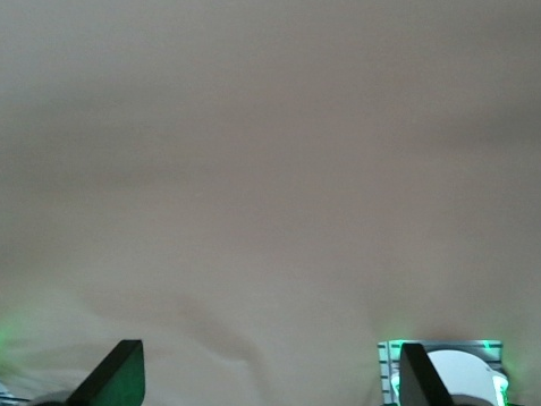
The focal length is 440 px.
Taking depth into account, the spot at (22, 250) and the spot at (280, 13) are 600 millimetres apart.
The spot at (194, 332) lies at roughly 799 millimetres from the camera.
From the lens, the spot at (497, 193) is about 537 millimetres away.
